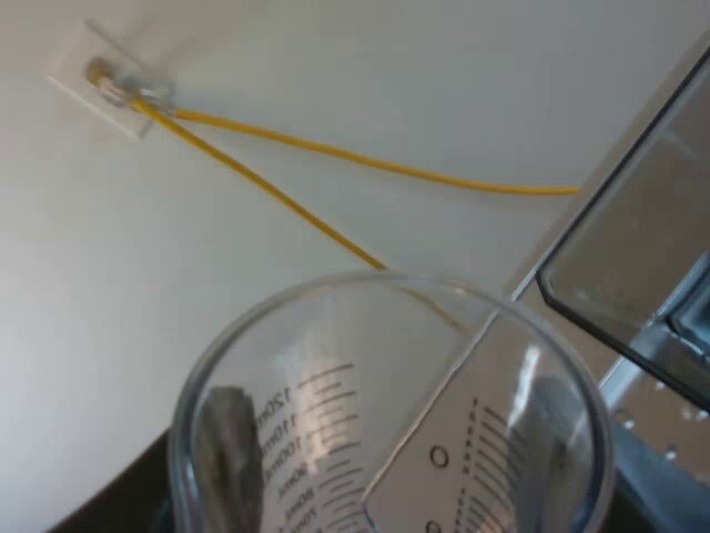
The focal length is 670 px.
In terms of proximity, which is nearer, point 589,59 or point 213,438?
point 213,438

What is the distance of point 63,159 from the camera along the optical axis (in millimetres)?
802

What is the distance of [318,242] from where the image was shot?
965 mm

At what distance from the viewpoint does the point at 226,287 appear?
93.9 cm

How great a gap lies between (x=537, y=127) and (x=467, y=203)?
15.0 centimetres

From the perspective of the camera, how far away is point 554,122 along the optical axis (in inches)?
39.61

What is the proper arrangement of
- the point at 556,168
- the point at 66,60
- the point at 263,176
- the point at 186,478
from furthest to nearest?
the point at 556,168 → the point at 263,176 → the point at 66,60 → the point at 186,478

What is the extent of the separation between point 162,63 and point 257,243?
25.8cm

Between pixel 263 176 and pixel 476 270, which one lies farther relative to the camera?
pixel 476 270

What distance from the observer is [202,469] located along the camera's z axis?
9.0cm

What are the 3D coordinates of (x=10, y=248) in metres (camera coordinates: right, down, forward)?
(-0.425, -0.043, 0.816)

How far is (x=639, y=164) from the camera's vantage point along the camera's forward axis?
20.5 cm

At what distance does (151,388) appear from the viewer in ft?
3.135

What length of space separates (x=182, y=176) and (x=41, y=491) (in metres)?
0.491

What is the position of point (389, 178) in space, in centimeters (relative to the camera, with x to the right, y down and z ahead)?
(3.7, -15.1, 96.3)

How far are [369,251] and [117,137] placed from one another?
37.5cm

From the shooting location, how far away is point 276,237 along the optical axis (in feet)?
3.078
